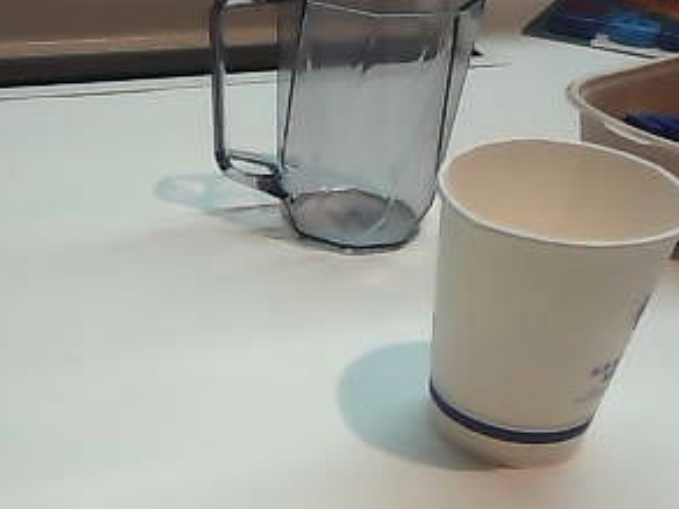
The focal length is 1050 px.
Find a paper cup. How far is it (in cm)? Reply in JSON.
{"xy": [556, 291], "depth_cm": 29.2}
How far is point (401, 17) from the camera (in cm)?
38.9
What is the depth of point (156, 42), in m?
0.68
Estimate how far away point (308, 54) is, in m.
0.41
